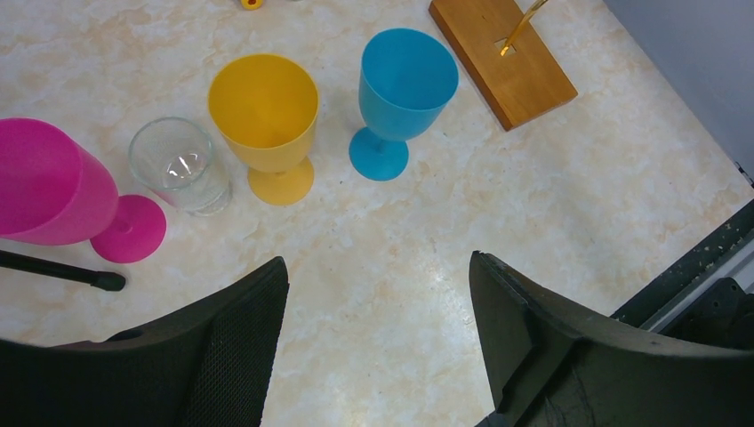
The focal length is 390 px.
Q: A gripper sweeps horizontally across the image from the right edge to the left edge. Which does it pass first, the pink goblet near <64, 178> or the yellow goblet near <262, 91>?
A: the yellow goblet
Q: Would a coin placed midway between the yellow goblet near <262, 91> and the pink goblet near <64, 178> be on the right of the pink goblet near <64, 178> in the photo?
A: yes
